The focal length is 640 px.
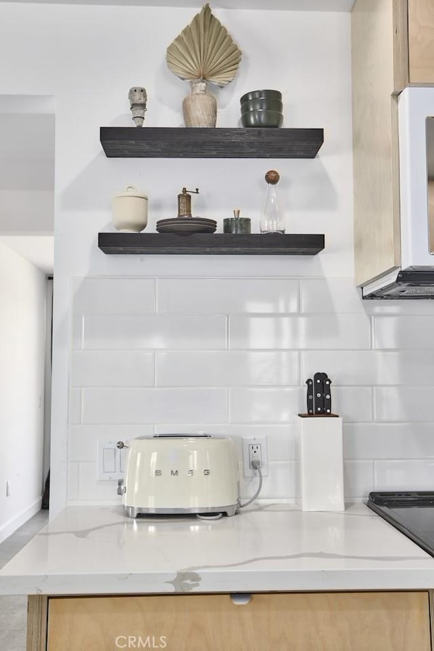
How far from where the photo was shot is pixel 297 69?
6.39 feet

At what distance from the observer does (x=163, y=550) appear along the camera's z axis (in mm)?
1353

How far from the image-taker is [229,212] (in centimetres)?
190

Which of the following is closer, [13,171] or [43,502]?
[13,171]

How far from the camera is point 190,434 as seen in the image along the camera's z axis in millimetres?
1781

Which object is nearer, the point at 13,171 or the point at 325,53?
the point at 325,53

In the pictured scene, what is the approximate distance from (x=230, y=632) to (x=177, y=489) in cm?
42

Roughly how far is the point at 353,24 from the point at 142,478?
4.79 feet

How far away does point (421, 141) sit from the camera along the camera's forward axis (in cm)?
148

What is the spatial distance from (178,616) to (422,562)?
49 cm

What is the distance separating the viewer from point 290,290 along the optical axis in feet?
6.19

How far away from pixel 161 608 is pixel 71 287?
38.0 inches

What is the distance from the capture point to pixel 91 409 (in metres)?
1.83

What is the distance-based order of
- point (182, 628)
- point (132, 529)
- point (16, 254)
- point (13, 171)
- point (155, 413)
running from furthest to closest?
point (16, 254), point (13, 171), point (155, 413), point (132, 529), point (182, 628)

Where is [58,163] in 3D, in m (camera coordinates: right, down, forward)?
(-0.47, -0.48, 1.90)

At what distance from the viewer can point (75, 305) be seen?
1861mm

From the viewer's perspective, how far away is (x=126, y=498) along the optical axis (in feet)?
5.33

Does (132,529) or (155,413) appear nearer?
(132,529)

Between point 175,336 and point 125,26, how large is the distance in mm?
954

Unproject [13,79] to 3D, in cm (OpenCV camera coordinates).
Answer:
(-61, -74, 191)

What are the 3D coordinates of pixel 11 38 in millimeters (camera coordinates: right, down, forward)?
(-619, -864, 1916)

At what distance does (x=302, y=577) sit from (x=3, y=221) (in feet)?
12.0

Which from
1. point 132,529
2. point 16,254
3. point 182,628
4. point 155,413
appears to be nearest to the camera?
point 182,628
